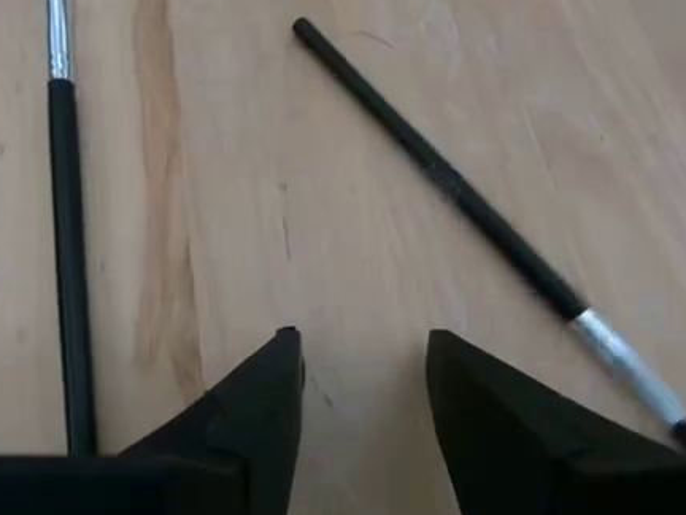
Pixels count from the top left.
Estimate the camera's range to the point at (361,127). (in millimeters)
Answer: 131
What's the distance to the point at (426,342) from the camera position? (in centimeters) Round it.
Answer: 11
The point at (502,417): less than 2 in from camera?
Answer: No.
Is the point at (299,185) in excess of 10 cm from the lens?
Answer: Yes.
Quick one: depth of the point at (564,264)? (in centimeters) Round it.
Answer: 12
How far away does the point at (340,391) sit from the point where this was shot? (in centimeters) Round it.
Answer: 11
